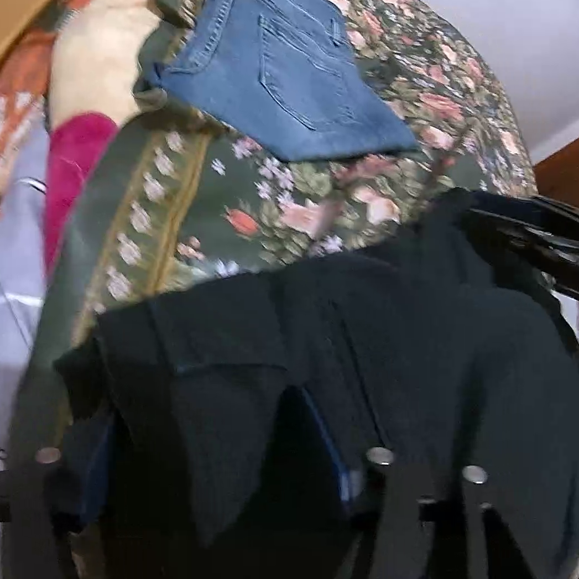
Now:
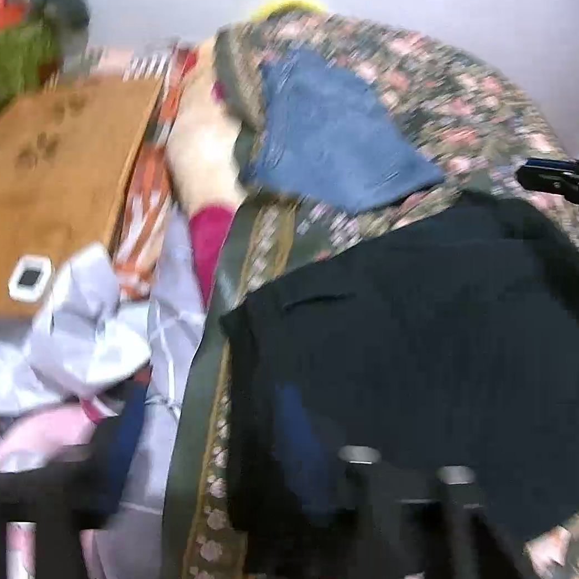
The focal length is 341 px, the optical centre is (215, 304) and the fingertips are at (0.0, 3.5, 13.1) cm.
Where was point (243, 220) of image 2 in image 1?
[127, 144]
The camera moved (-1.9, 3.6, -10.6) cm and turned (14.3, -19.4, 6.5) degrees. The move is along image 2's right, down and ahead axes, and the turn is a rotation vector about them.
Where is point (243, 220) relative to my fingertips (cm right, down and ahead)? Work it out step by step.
In image 1: (127, 144)
Lens distortion: too large to triangulate
Depth ≈ 29.2 cm
Right of the camera ≈ 2.5 cm
Down from the camera ≈ -7.4 cm
From the fingertips = (right, down, depth) - fingertips = (2.5, -7.4, 29.2) - (0.0, 3.5, 13.1) = (2.5, -10.9, 16.1) cm
Between the fingers? no
